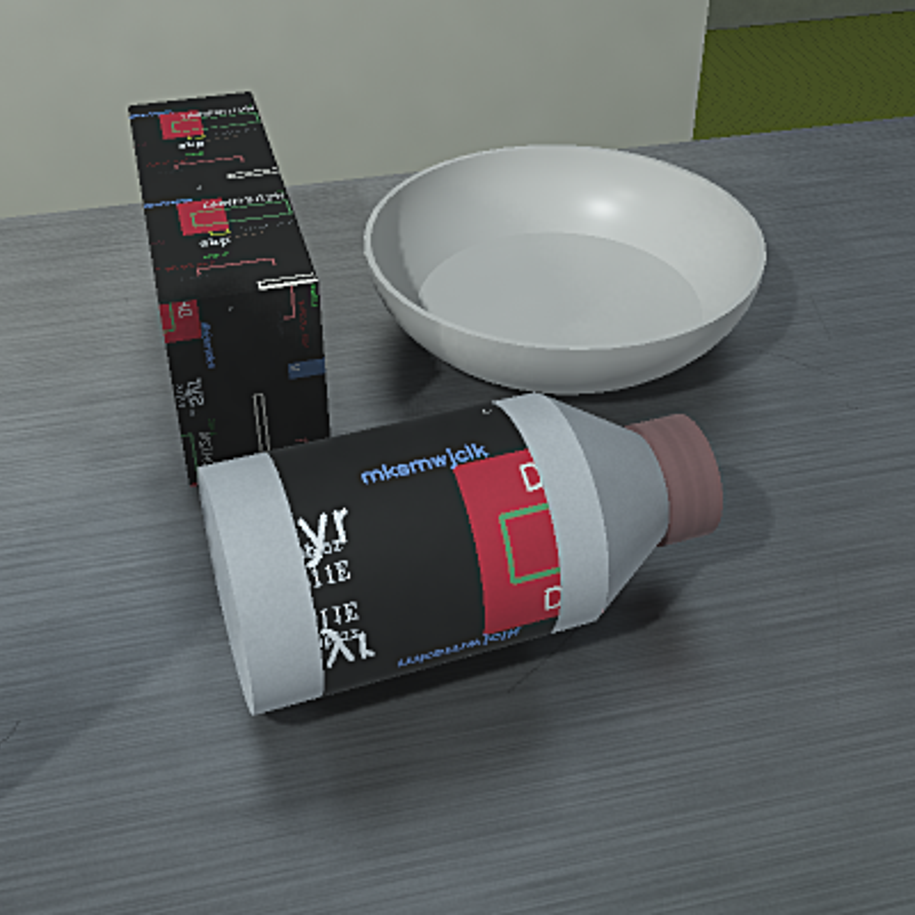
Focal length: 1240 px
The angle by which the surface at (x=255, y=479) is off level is 6 deg.
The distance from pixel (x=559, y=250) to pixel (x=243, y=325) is 15.3 centimeters.
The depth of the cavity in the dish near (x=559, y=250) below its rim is 2.6 centimeters.
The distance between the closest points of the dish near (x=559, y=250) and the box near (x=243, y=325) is 2.3 centimeters.
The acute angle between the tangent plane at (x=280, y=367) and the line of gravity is 0 deg.
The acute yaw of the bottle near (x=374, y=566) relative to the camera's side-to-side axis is 20 deg.
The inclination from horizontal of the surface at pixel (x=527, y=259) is 0 deg.
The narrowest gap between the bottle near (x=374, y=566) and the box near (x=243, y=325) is 3.7 centimeters.
